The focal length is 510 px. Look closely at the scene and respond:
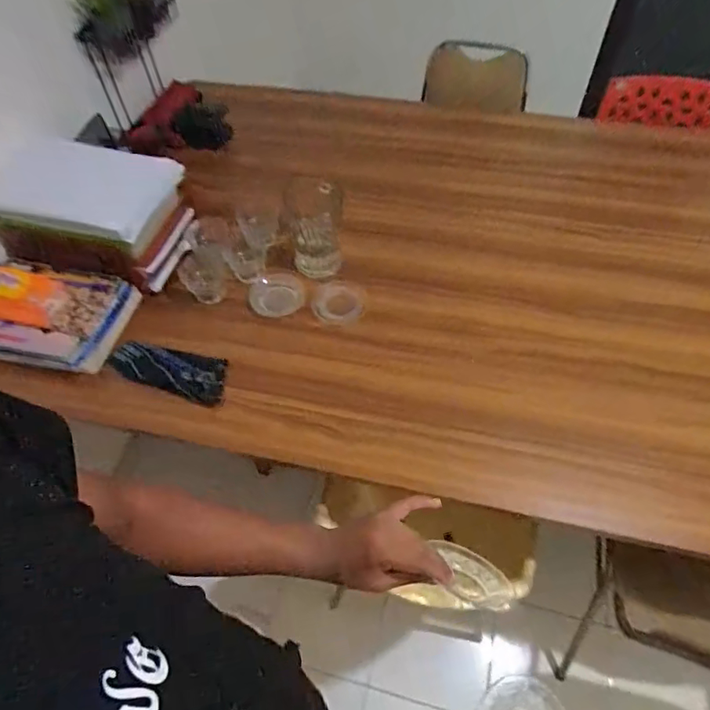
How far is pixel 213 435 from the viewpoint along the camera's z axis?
954mm

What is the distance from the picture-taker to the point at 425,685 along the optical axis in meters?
1.446

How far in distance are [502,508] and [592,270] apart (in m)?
0.724

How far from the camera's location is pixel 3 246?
1147mm

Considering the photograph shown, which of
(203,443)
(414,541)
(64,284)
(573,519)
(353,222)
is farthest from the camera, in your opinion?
(353,222)

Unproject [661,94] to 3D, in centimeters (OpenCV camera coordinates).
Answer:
(102.8, -87.4, 169.0)

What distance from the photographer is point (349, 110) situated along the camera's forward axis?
5.807 feet

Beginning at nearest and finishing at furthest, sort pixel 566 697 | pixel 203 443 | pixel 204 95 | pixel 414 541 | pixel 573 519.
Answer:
pixel 414 541 → pixel 573 519 → pixel 203 443 → pixel 566 697 → pixel 204 95

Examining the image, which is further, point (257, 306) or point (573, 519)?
point (257, 306)

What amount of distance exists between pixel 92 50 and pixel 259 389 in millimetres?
1132

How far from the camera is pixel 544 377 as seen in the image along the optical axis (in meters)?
1.038

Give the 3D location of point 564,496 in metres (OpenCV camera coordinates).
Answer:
(0.364, 0.246, 0.877)

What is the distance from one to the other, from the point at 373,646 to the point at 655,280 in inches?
51.12

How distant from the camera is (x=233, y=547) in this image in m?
0.528

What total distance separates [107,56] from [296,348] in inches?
42.50

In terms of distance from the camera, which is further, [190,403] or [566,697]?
[566,697]

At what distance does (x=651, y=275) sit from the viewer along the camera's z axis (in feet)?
4.169

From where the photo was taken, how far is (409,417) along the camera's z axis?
975mm

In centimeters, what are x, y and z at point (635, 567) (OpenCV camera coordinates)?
(63.8, 48.3, 114.6)

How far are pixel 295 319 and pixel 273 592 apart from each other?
3.166 feet

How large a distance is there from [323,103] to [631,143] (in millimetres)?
1025

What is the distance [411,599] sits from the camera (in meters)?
0.689

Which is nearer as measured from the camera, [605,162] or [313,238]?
[313,238]
